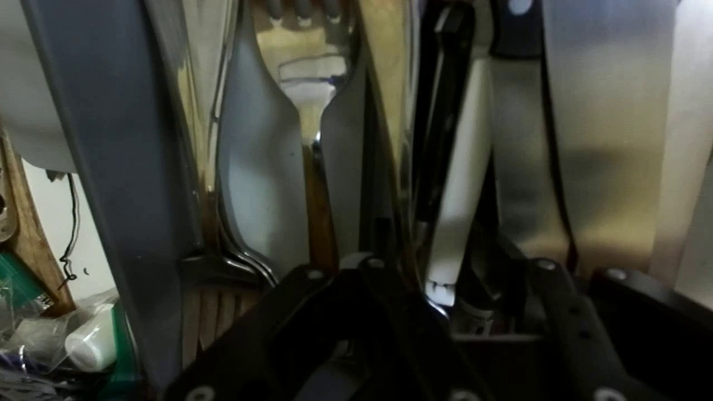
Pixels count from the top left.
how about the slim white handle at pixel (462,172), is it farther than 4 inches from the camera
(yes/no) yes
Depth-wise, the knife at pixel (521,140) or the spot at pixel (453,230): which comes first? knife at pixel (521,140)
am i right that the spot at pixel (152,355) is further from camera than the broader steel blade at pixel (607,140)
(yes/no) yes
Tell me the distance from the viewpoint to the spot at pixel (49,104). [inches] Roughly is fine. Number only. 7
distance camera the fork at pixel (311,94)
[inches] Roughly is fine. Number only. 6
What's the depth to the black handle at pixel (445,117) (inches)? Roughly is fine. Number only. 6
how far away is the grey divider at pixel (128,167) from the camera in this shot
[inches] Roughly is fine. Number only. 7
